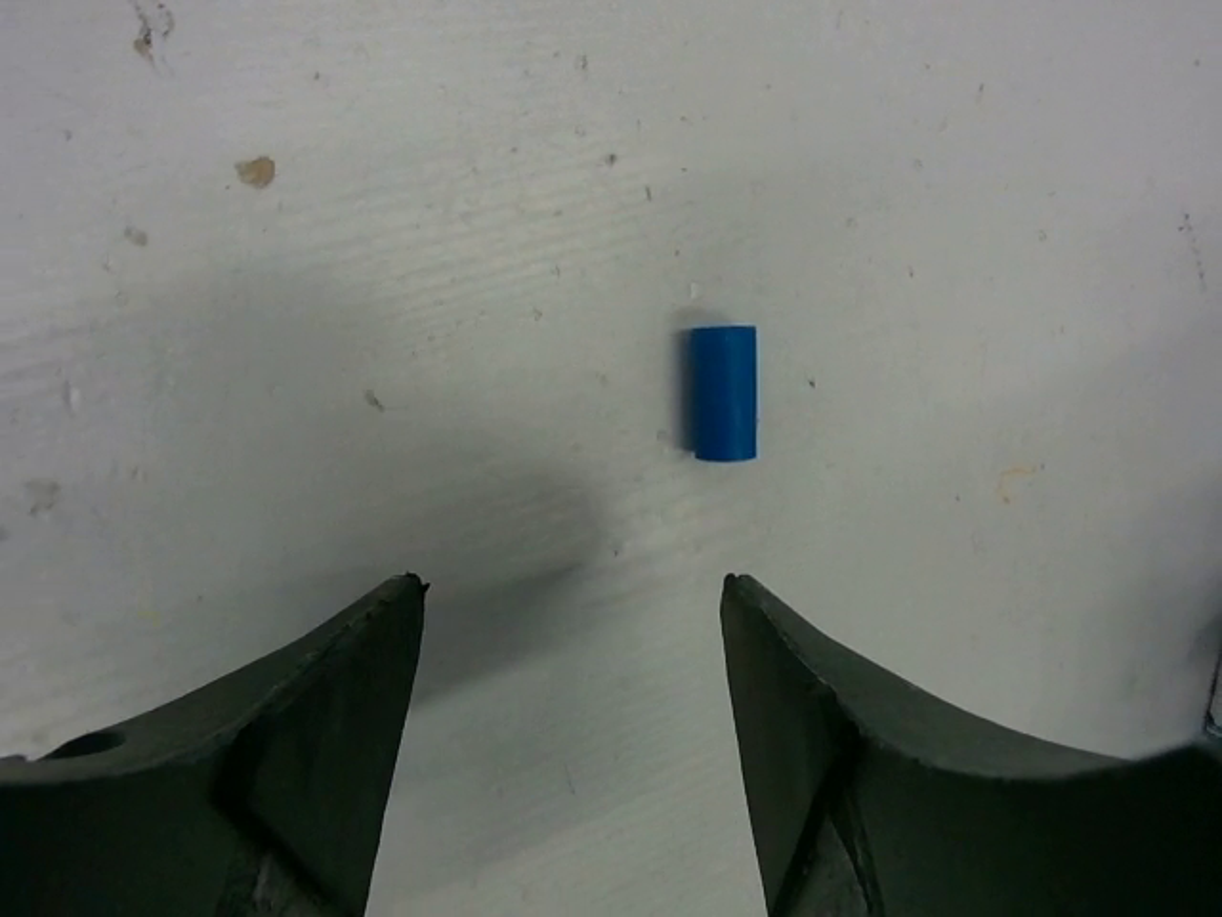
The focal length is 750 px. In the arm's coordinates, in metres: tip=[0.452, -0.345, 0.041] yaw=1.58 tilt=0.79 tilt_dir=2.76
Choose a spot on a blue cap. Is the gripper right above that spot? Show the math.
Blue cap: pixel (718, 352)
Going straight down, the gripper lands at: (547, 558)
Gap right in the picture ≈ 0.036 m
Gap up in the picture ≈ 0.047 m
Picture right, in the arm's axes = (cos(yaw), sin(yaw)) = (cos(1.58), sin(1.58)) = (-0.009, 1.000)
Picture up, in the arm's axes = (-sin(yaw), cos(yaw)) = (-1.000, -0.009)
Move = gap right × picture right + gap up × picture up = 0.036 × (-0.009, 1.000) + 0.047 × (-1.000, -0.009) = (-0.047, 0.036) m
Goal = tip + move = (0.452, -0.345) + (-0.047, 0.036) = (0.405, -0.309) m
Distance to move = √((-0.047)² + 0.036²) = 0.059 m
Lined up (within 0.02 m)? 0.059 ≥ 0.02, so no
